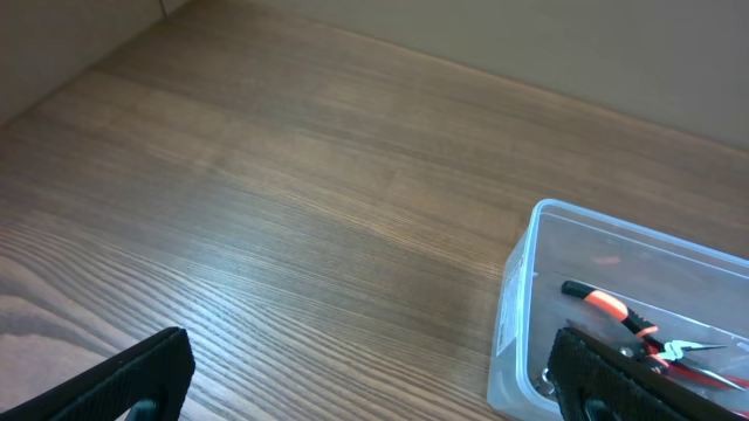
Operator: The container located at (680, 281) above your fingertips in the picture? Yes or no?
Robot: Yes.
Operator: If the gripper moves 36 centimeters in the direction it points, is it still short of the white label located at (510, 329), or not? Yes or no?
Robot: no
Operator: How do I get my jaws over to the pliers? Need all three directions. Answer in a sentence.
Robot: The pliers are 26.9 centimeters to the right, 20.3 centimeters down and 18.3 centimeters forward.
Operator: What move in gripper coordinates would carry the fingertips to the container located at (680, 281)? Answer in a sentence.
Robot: Using the gripper's own axes, the move from the fingertips to the container located at (680, 281) is 30.3 centimeters to the right, 15.3 centimeters down and 23.4 centimeters forward.
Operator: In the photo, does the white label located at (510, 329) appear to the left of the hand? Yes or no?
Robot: no
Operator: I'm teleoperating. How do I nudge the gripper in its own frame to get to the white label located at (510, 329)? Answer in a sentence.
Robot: Measured from the fingertips in the tool frame, the white label located at (510, 329) lies 11.1 centimeters to the right, 14.8 centimeters down and 16.3 centimeters forward.
